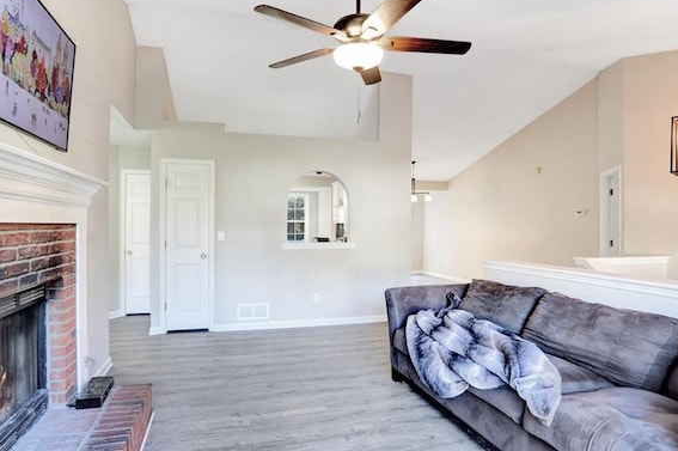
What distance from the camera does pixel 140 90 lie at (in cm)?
406

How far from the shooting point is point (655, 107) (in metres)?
4.66

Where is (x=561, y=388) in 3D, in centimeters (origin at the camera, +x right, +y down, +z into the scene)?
(109, 80, 182)

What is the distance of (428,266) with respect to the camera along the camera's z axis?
1016 cm

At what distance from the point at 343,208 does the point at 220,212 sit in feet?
11.7

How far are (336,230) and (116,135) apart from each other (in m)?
4.66

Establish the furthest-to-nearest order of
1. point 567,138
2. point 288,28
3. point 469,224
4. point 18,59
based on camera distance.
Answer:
point 469,224 > point 567,138 > point 288,28 > point 18,59

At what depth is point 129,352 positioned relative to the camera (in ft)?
11.8

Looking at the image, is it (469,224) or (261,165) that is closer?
(261,165)

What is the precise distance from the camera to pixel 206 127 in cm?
430

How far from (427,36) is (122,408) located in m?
4.21

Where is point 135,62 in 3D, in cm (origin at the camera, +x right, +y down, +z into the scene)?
(-225, -180, 403)

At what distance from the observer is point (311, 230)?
8.62m

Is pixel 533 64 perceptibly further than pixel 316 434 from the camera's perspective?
Yes

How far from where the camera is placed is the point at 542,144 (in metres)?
6.45

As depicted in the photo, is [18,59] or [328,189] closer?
[18,59]

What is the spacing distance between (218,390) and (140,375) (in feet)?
2.67

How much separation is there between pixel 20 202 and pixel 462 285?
311cm

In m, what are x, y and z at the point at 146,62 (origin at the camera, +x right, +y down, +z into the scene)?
(-2.18, -1.84, 4.13)

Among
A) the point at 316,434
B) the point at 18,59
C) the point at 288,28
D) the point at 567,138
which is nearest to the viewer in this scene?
the point at 18,59

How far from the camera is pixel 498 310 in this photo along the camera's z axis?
273cm

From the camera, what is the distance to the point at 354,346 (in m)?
3.88

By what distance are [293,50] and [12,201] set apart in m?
3.65
